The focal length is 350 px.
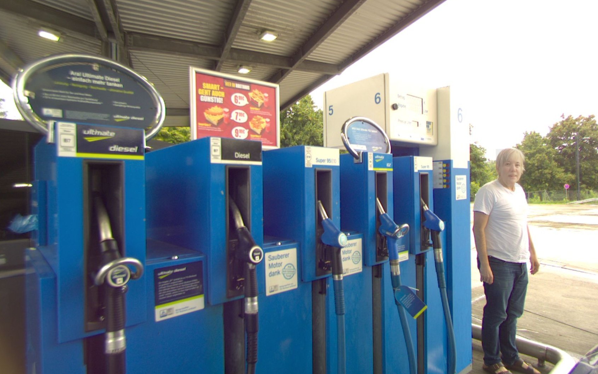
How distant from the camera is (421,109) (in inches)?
72.3

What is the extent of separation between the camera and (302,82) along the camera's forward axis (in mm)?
1531

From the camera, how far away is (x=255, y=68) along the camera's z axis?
137 cm

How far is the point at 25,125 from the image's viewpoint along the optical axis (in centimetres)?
201

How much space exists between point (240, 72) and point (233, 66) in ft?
0.79

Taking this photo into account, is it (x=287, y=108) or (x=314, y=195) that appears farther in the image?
(x=314, y=195)

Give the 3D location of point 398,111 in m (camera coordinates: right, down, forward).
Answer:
(0.50, -0.37, 1.78)

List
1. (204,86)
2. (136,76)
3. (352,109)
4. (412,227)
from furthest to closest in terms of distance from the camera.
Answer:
1. (412,227)
2. (352,109)
3. (204,86)
4. (136,76)

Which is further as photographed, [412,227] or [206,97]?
[412,227]

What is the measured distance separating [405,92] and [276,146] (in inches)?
35.1

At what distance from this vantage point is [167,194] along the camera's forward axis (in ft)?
6.50

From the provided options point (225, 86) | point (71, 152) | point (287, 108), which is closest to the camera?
point (225, 86)

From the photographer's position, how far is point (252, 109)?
163 centimetres

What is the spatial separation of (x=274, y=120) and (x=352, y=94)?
0.75 meters

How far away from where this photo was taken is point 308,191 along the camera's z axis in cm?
195

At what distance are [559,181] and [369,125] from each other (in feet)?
189

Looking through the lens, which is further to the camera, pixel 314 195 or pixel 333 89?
pixel 333 89

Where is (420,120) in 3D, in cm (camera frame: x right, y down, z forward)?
(63, -33, 180)

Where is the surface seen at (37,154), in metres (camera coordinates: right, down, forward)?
(-1.42, -0.17, 1.95)

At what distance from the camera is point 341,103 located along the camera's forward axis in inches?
84.8

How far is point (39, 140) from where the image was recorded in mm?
1930

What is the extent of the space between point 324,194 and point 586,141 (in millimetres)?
59729

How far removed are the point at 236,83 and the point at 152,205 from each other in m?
1.17
